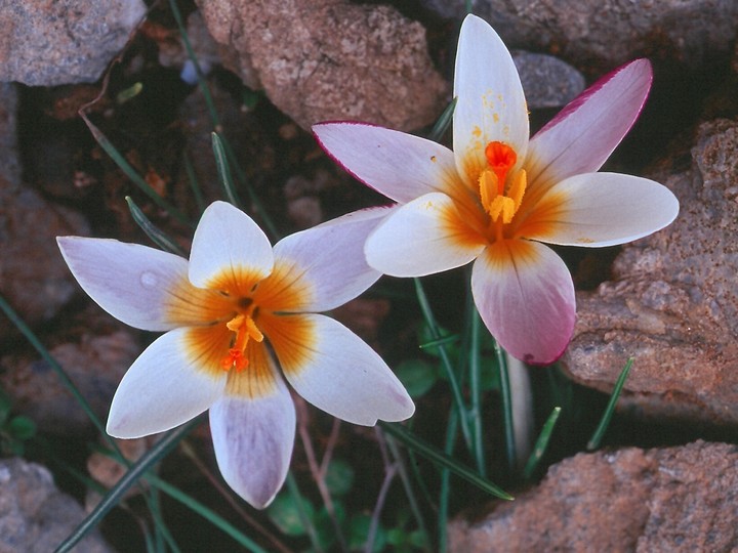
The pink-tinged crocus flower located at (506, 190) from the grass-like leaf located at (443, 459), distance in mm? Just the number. 41
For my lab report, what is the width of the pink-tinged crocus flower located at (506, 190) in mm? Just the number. 50
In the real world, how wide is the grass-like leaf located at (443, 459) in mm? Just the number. 2
